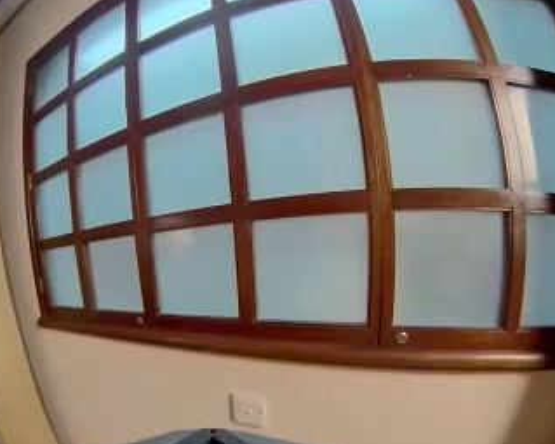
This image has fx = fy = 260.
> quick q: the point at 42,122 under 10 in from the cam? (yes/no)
no
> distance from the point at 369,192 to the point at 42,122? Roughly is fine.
about 44 in
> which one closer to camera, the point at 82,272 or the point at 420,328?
the point at 420,328
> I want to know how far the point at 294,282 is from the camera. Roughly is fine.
about 22 in
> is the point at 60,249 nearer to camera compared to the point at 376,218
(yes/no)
no
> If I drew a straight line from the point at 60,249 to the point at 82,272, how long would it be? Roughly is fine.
about 6 in
